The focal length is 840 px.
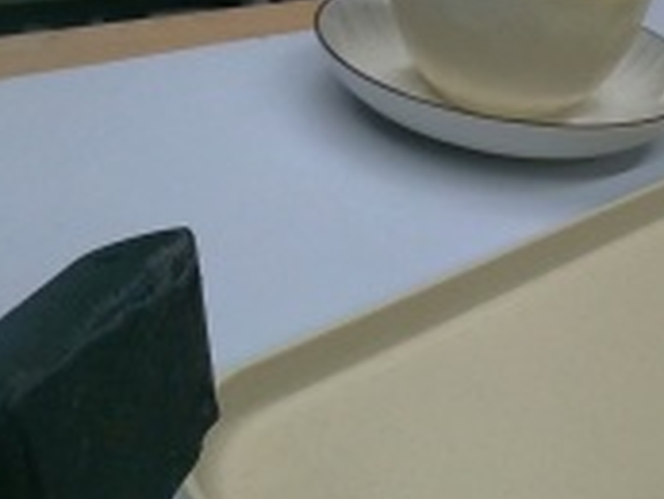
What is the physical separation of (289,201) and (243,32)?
0.786 ft

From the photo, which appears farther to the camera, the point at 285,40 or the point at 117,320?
the point at 285,40

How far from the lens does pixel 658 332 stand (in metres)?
0.254

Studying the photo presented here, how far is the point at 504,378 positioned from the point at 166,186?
0.151 metres

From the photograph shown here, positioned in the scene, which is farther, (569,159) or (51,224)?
(569,159)

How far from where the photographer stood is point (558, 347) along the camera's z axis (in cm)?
24.6

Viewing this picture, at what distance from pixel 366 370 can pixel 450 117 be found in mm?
129

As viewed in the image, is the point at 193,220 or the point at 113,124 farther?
the point at 113,124

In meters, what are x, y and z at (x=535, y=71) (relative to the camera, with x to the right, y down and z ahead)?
(0.084, -0.073, 0.339)

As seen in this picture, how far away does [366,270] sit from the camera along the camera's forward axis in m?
0.281

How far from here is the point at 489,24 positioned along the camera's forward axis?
0.329 m

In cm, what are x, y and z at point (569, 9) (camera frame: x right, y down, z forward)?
(9.2, -9.3, 31.8)

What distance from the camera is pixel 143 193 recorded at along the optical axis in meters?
0.315

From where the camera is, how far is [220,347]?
9.67 inches

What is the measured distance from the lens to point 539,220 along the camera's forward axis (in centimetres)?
31.5

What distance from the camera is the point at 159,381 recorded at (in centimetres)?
8.8

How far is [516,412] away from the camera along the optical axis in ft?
0.726

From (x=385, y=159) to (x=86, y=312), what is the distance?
0.278m

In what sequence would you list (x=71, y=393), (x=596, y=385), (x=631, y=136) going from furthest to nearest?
(x=631, y=136) → (x=596, y=385) → (x=71, y=393)

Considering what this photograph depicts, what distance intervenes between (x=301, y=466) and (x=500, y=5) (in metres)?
0.201

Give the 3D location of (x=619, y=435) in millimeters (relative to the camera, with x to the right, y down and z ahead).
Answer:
(78, 50, 214)

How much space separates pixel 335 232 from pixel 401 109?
0.223 ft

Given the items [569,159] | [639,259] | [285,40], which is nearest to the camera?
[639,259]
